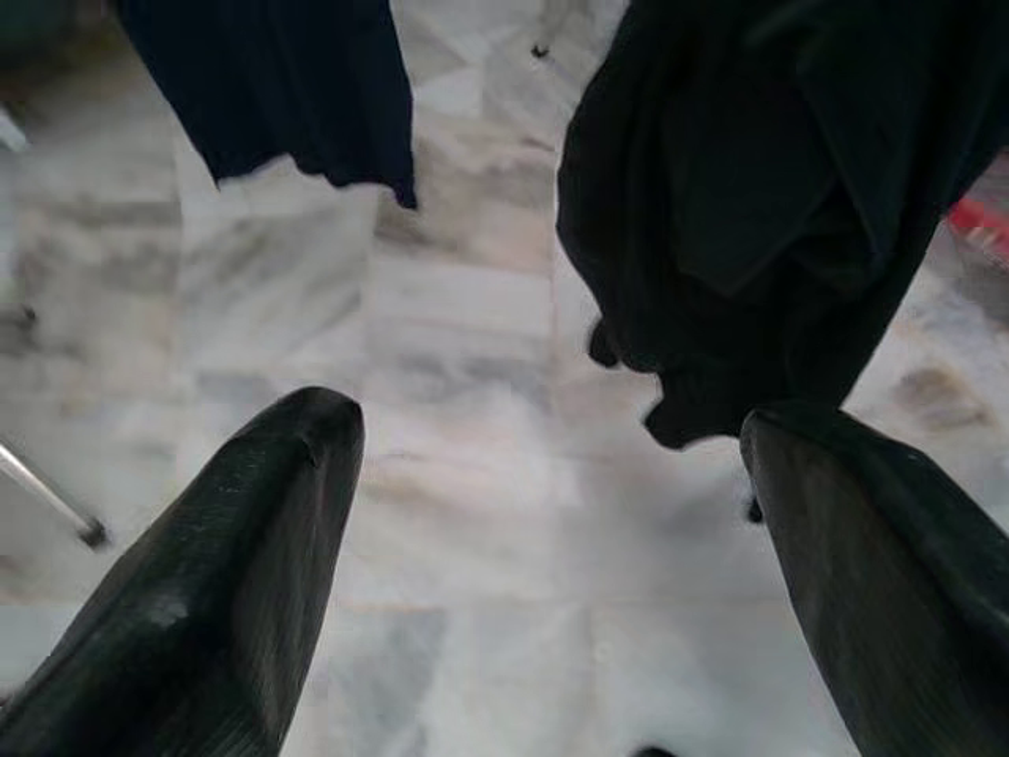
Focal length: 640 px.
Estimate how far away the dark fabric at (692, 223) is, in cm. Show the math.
Actual size ≈ 18.1 cm
Endpoints: (558, 223), (935, 223)
Size in pixels = 935 − 558 = 377 px
Distance = focal length × actual size / size in pixels = 640 × 18.1 / 377 = 30.7 cm
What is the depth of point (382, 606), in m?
0.792
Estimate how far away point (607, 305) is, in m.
0.394
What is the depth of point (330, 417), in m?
0.086
